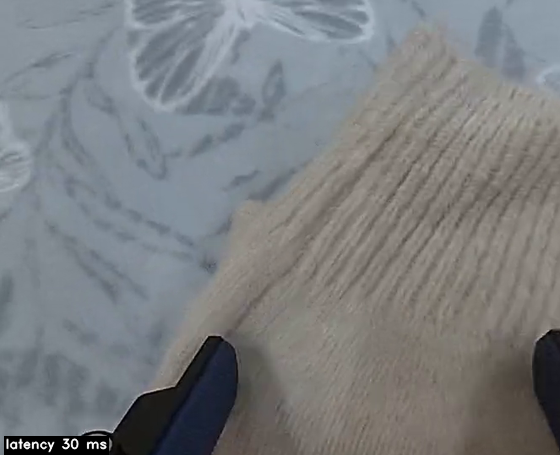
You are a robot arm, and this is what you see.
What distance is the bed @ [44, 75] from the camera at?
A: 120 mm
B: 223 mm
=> B: 223 mm
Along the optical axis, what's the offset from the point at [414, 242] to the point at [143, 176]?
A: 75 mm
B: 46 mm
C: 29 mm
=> B: 46 mm
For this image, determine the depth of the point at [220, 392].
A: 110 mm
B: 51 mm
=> A: 110 mm
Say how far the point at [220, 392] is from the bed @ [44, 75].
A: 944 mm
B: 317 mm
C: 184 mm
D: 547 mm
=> C: 184 mm
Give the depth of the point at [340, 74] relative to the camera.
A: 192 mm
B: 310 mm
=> A: 192 mm
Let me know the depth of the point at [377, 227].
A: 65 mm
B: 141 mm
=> B: 141 mm
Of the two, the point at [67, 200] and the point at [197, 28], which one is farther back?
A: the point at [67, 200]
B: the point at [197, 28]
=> B: the point at [197, 28]
